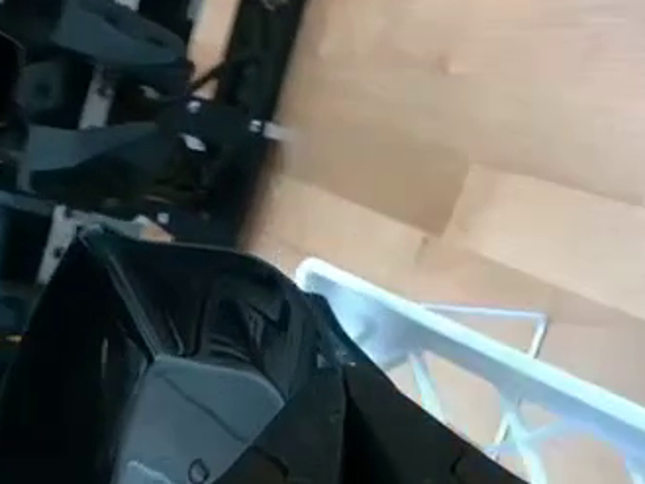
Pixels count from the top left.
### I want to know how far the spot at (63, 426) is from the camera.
15.7 centimeters

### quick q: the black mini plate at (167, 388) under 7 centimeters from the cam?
No

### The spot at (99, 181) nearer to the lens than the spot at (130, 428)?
No

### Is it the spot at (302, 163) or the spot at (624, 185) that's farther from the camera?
The spot at (302, 163)

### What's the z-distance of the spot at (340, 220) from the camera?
44.6 centimeters

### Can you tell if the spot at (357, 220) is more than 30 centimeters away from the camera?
Yes

